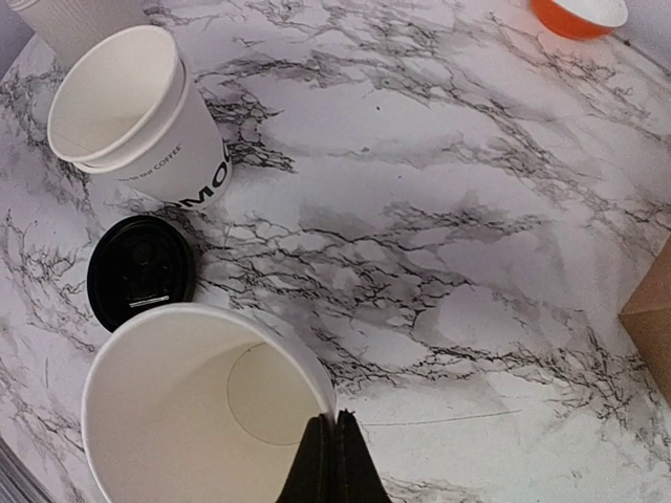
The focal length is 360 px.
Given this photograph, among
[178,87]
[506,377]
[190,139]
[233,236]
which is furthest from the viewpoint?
[233,236]

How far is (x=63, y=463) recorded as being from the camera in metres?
0.232

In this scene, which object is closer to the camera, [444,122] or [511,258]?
[511,258]

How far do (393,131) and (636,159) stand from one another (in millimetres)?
236

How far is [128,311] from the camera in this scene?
0.238 metres

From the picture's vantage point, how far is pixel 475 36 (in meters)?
0.283

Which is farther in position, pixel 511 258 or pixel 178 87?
pixel 511 258

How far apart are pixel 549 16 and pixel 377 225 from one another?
274 mm

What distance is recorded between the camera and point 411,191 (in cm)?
25.5

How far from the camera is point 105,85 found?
0.573 feet

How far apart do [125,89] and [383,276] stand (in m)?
0.209

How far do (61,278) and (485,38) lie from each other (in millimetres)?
458

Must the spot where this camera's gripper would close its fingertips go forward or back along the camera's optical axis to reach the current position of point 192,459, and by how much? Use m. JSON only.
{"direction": "forward", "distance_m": 0.034}

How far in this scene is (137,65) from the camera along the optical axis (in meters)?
0.178

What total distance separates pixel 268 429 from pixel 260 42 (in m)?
0.322

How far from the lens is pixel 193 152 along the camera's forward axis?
0.195 meters

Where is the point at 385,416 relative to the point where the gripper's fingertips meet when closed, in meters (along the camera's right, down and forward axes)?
(0.038, 0.061, 0.129)

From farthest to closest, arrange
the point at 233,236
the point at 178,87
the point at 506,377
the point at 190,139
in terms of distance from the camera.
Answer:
the point at 233,236 > the point at 506,377 > the point at 190,139 > the point at 178,87

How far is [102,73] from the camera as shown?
170 millimetres

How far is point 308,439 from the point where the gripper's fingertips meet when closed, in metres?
0.017

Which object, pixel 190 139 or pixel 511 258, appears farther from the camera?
pixel 511 258

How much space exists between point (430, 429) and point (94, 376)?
0.205m

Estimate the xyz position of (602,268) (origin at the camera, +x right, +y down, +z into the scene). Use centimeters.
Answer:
(21.5, 1.6, 22.6)

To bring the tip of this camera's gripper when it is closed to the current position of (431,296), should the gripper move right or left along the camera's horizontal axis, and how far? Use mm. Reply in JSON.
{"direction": "right", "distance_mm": 70}

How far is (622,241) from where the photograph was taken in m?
0.228

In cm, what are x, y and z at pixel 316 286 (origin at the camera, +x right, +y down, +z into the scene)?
(-0.7, 2.6, 24.7)

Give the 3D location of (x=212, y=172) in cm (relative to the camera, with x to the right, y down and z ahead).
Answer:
(-7.7, -5.1, 23.2)
